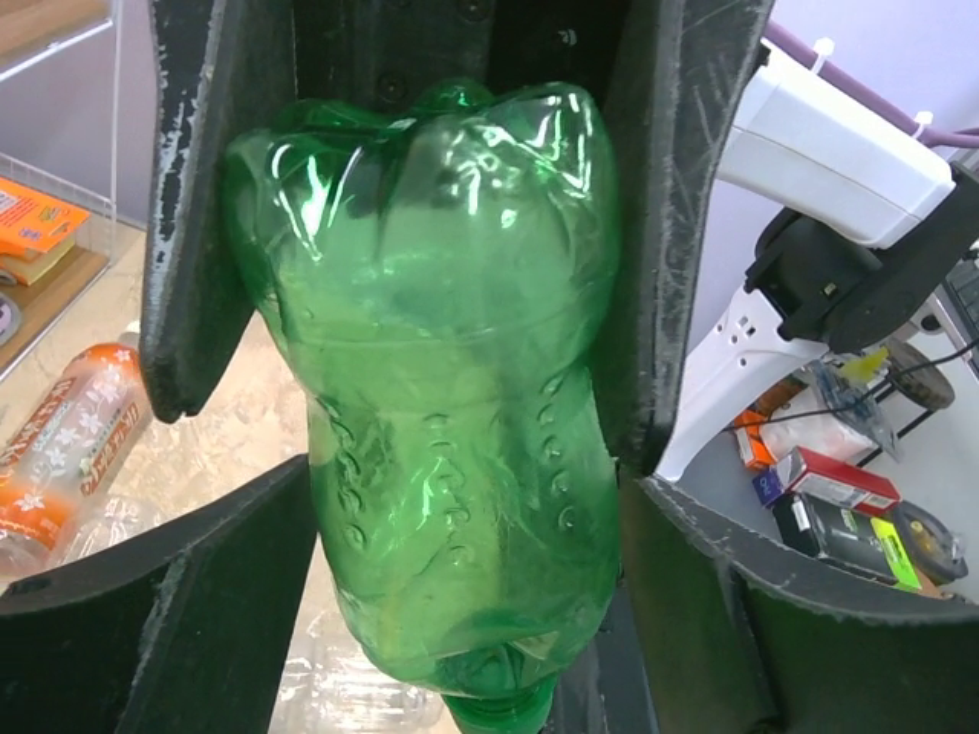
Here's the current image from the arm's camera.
Were the orange bottle at (x=69, y=450) exchanged with an item placed at the very middle of the picture, in which direction, right or left, would the item be carried?
Answer: left
Were the two exactly the same model, which would appear bigger in this gripper's view, the orange bottle at (x=69, y=450) or the green bottle at (x=426, y=253)?
Answer: the green bottle
After mirroring the image horizontally, which of the two has the larger x coordinate, the green bottle at (x=426, y=253) or the orange bottle at (x=69, y=450)?
Answer: the orange bottle
If the items were listed from top to bottom as they appear in the image, would the green bottle at (x=426, y=253) come after the orange bottle at (x=69, y=450)?
Answer: no
